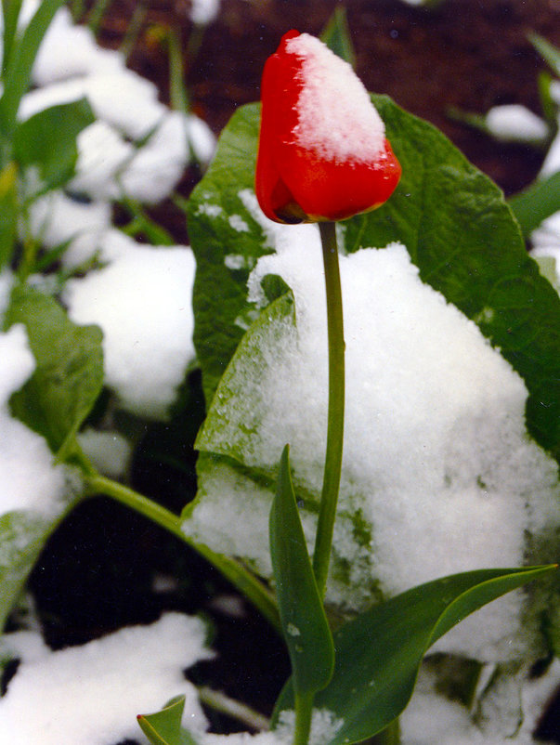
Measure the narrow pointed leaf located at 298,592 for me, longest side. [cm] Digits only.
8.0

How far away does the narrow pointed leaf located at 298,592 sit from the point where this was shot, in cm? Digits only.
36.5

